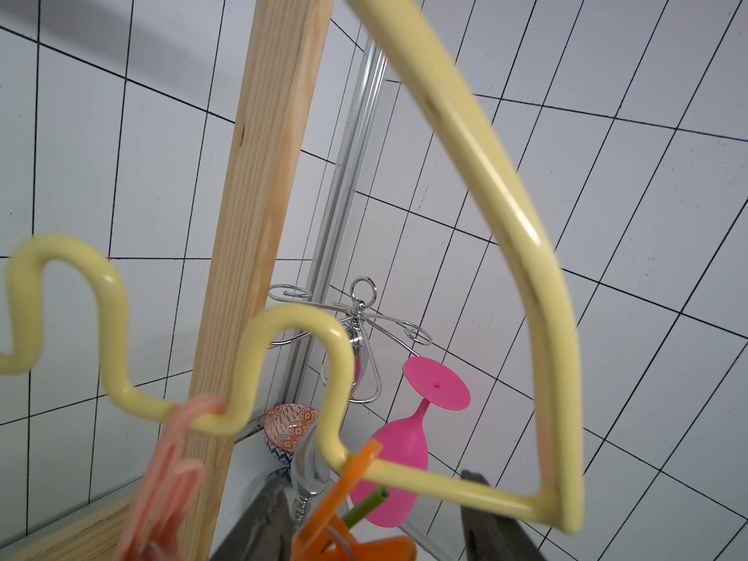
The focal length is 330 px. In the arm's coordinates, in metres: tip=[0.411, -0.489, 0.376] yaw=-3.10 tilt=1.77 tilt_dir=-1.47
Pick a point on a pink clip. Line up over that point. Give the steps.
Pink clip: pixel (148, 554)
Spot straight below the gripper: (350, 536)
Gap right in the picture: about -0.055 m
Gap up in the picture: about -0.004 m
Picture right, in the arm's axes = (cos(yaw), sin(yaw)) = (cos(-3.10), sin(-3.10)) = (-0.999, -0.042)
Picture up, in the arm's axes = (-sin(yaw), cos(yaw)) = (0.042, -0.999)
Move = gap right * picture right + gap up * picture up = -0.055 * (-0.999, -0.042) + (-0.004) * (0.042, -0.999) = (0.055, 0.006) m
New position = tip + move = (0.411, -0.489) + (0.055, 0.006) = (0.466, -0.483) m
Distance to move = sqrt(0.055^2 + 0.006^2) = 0.055 m
Already lined up (within 0.02 m)? 0.055 >= 0.02, so no
